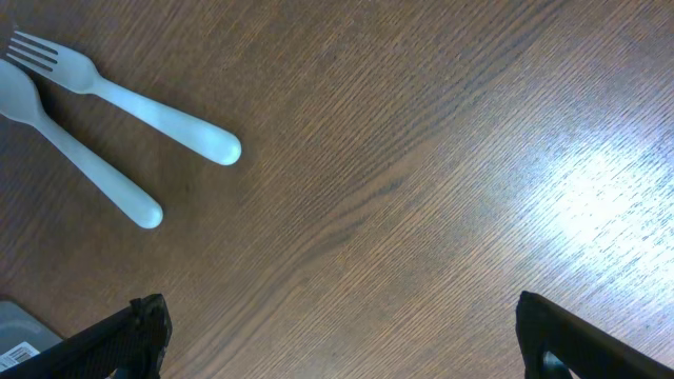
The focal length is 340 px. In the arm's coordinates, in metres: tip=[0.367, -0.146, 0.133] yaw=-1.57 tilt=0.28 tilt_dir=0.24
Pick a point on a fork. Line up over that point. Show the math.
Fork: pixel (71, 72)
Where the gripper would land: (348, 207)
Gap right in the picture ≈ -0.184 m
Gap up in the picture ≈ 0.089 m
Picture right, in the arm's axes = (cos(yaw), sin(yaw)) = (cos(-1.57), sin(-1.57)) = (0.001, -1.000)
Picture up, in the arm's axes = (-sin(yaw), cos(yaw)) = (1.000, 0.001)
Move = gap right * picture right + gap up * picture up = -0.184 * (0.001, -1.000) + 0.089 * (1.000, 0.001) = (0.089, 0.184) m
Goal = tip + move = (0.367, -0.146) + (0.089, 0.184) = (0.456, 0.038) m
Distance to move = sqrt(0.089^2 + 0.184^2) = 0.204 m
Lined up to begin with (within 0.02 m)? 0.204 >= 0.02, so no
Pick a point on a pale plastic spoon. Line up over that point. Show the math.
Pale plastic spoon: pixel (22, 110)
Where the gripper would land: (348, 207)
Gap right in the picture ≈ -0.221 m
Gap up in the picture ≈ 0.065 m
Picture right, in the arm's axes = (cos(yaw), sin(yaw)) = (cos(-1.57), sin(-1.57)) = (0.001, -1.000)
Picture up, in the arm's axes = (-sin(yaw), cos(yaw)) = (1.000, 0.001)
Move = gap right * picture right + gap up * picture up = -0.221 * (0.001, -1.000) + 0.065 * (1.000, 0.001) = (0.065, 0.221) m
Goal = tip + move = (0.367, -0.146) + (0.065, 0.221) = (0.432, 0.075) m
Distance to move = sqrt(0.065^2 + 0.221^2) = 0.230 m
Lined up to begin with (within 0.02 m)? 0.230 >= 0.02, so no
